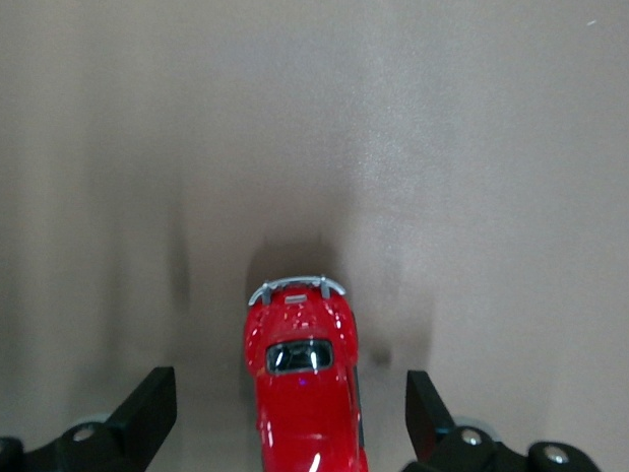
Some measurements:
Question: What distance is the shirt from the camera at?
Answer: not in this picture

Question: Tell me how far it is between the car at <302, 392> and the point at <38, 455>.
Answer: 76 mm

